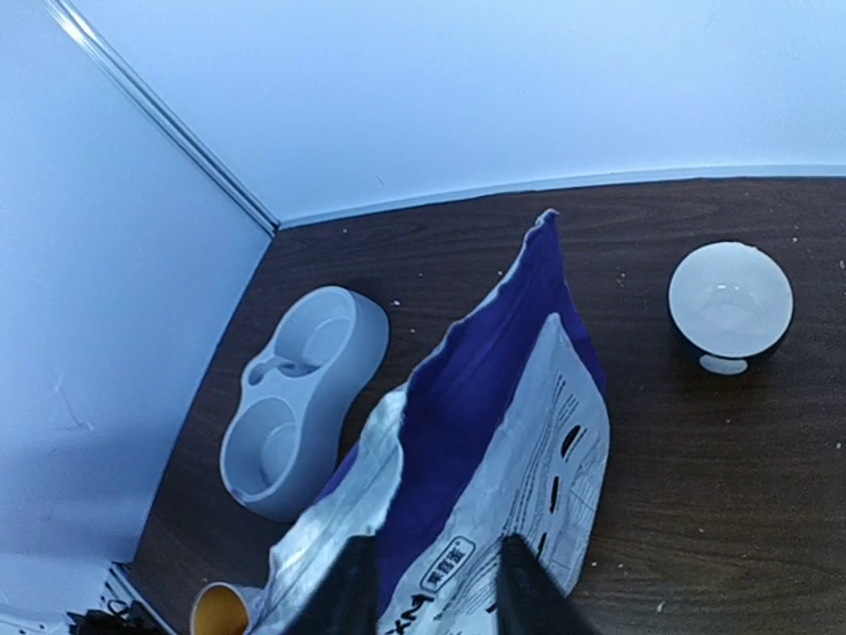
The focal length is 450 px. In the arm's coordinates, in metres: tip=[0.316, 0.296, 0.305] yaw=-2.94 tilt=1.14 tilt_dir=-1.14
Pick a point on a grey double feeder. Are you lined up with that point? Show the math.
Grey double feeder: at (299, 396)
Where the gripper would land, going straight down: (599, 585)
Gap right in the image ≈ -0.282 m
Gap up in the image ≈ 0.218 m
Image right, in the arm's axes = (cos(yaw), sin(yaw)) = (cos(-2.94), sin(-2.94)) = (-0.980, -0.200)
Image up, in the arm's axes = (-sin(yaw), cos(yaw)) = (0.200, -0.980)
Move = gap right * image right + gap up * image up = -0.282 * (-0.980, -0.200) + 0.218 * (0.200, -0.980) = (0.320, -0.157) m
Target = tip + move = (0.316, 0.296) + (0.320, -0.157) = (0.636, 0.139) m
Distance to move = sqrt(0.320^2 + (-0.157)^2) = 0.356 m
Lined up (within 0.02 m)? 0.356 >= 0.02, so no
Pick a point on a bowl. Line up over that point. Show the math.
Bowl: at (731, 304)
Where the gripper would land, going straight down: (599, 585)
Gap right in the image ≈ 0.171 m
Gap up in the image ≈ 0.203 m
Image right, in the arm's axes = (cos(yaw), sin(yaw)) = (cos(-2.94), sin(-2.94)) = (-0.980, -0.200)
Image up, in the arm's axes = (-sin(yaw), cos(yaw)) = (0.200, -0.980)
Move = gap right * image right + gap up * image up = 0.171 * (-0.980, -0.200) + 0.203 * (0.200, -0.980) = (-0.127, -0.233) m
Target = tip + move = (0.316, 0.296) + (-0.127, -0.233) = (0.189, 0.063) m
Distance to move = sqrt((-0.127)^2 + (-0.233)^2) = 0.265 m
Already lined up (within 0.02 m)? 0.265 >= 0.02, so no
